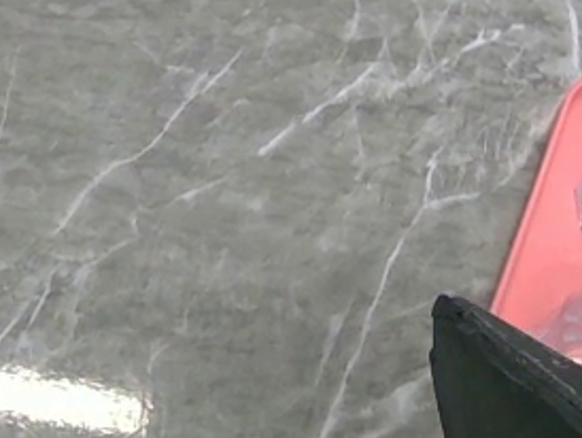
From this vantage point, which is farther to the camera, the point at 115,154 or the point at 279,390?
the point at 115,154

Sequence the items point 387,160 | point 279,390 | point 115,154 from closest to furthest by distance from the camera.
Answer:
point 279,390
point 115,154
point 387,160

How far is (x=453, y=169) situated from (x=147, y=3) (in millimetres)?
174

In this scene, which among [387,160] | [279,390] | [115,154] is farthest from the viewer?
[387,160]

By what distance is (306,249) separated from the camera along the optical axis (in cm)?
38.6

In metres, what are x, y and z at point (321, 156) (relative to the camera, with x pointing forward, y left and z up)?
(0.405, -0.014, 0.030)

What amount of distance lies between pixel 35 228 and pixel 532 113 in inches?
10.09

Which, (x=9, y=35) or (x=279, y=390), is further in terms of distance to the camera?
(x=9, y=35)

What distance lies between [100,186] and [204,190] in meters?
0.048

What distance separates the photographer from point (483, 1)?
45.9cm

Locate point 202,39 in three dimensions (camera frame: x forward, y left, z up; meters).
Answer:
(0.415, 0.045, 0.090)

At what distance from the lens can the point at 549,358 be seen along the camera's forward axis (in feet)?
0.374

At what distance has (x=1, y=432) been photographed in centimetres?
33.1

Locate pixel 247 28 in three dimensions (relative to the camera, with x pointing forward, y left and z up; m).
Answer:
(0.423, 0.023, 0.097)

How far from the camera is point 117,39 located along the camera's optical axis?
1.329 ft

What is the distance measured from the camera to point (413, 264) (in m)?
0.395

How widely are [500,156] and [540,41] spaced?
77mm

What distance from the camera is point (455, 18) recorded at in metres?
0.451

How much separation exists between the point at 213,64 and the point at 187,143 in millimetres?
46

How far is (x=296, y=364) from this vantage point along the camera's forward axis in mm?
367

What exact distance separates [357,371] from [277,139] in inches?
4.57

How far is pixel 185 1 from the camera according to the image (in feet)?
1.382
